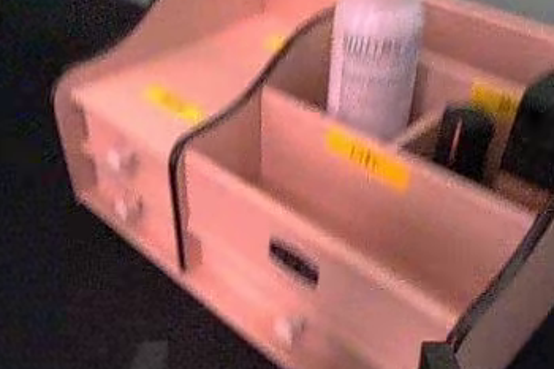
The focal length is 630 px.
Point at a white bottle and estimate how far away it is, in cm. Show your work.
Pixel: (380, 11)
Endpoints: (334, 22), (420, 34)
Size in the image = sqrt((420 - 334)**2 + (34 - 22)**2) = 87 px
Actual size ~ 4.1 cm
Depth = focal length * actual size / size in the image = 630 * 4.1 / 87 = 29.7 cm
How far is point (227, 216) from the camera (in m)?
0.31
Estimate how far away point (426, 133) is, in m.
0.33
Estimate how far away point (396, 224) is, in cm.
31.1
